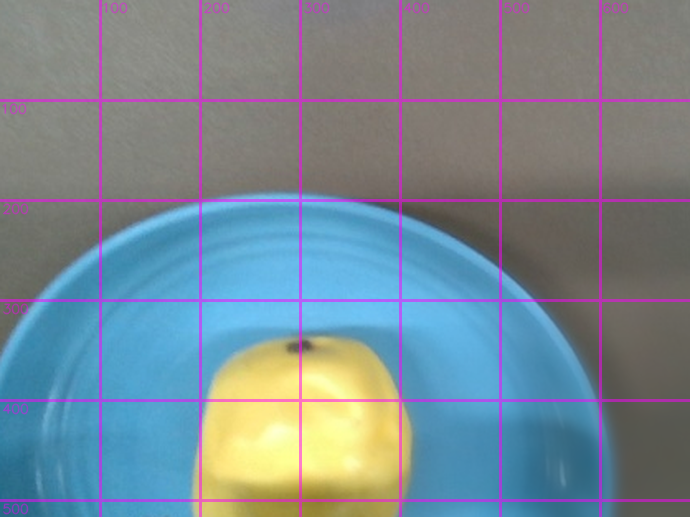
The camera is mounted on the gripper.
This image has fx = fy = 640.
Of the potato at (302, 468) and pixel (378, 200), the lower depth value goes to the potato at (302, 468).
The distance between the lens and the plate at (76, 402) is 21.5 centimetres.
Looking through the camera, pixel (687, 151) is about 19.0 centimetres away.
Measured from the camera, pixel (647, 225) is 19.5 centimetres away.
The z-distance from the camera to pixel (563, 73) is 19.0 centimetres.
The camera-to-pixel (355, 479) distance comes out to 16.8 centimetres.
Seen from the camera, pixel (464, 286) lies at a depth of 19.5 centimetres.
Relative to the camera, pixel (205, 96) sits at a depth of 20.2 centimetres.
